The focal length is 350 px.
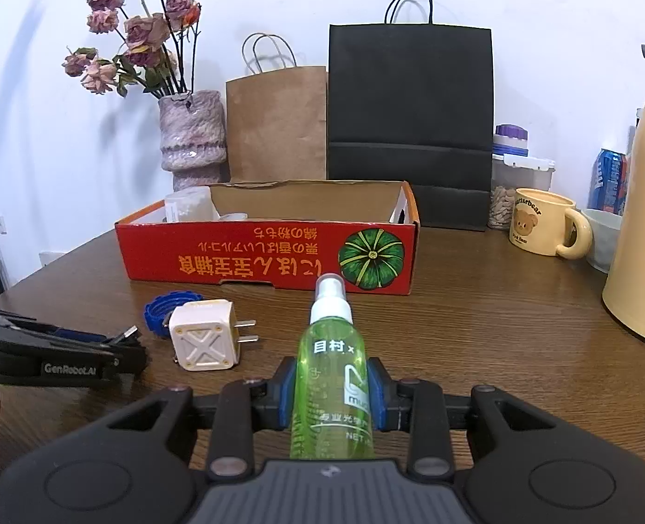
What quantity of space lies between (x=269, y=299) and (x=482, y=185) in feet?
1.19

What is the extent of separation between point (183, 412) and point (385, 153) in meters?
0.49

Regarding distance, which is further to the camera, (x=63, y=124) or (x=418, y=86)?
(x=63, y=124)

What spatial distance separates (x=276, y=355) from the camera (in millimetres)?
243

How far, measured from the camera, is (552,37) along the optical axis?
427mm

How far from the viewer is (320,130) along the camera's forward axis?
1.838 ft

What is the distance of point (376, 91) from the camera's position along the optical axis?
1.547ft

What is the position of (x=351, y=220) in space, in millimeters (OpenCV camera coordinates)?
(44, -64, 527)

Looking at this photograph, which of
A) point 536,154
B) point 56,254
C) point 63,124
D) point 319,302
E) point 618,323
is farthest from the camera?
point 56,254

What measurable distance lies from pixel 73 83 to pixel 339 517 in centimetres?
114.6

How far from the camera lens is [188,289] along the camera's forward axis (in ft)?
1.13

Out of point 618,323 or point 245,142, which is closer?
point 618,323

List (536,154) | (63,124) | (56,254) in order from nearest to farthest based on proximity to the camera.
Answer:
(536,154) < (63,124) < (56,254)

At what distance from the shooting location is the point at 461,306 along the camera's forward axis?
296mm

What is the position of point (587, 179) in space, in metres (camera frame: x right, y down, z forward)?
(0.512, -0.170, 0.513)

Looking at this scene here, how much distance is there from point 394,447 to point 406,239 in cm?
18.2

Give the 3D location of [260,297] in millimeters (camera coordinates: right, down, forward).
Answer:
(-59, 33, 324)

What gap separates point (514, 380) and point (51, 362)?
0.902 ft

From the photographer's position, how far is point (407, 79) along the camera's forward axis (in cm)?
45.2

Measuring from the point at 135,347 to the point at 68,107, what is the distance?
0.98m

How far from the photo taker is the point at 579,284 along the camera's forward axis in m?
0.33

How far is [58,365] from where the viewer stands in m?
0.12

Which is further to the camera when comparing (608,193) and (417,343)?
(608,193)
